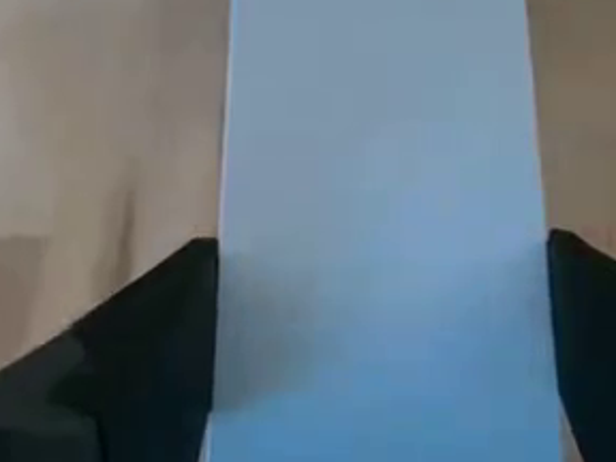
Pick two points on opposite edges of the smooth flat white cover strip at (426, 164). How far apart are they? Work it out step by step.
Real span ≈ 4.6 cm
Edges: (223, 164), (540, 164)
Apparent span = 540 − 223 = 317 px
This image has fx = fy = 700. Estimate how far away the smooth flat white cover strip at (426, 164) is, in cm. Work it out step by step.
Distance from the camera = focal length × real span ÷ apparent span = 700 × 4.6 ÷ 317 = 10.2 cm
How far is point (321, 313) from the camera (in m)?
0.094
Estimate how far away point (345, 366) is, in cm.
9.2
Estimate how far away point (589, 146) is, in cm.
15.6
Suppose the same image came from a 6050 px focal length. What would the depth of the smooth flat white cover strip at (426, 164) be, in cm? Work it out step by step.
Distance from the camera = focal length × real span ÷ apparent span = 6050 × 4.6 ÷ 317 = 87.8 cm
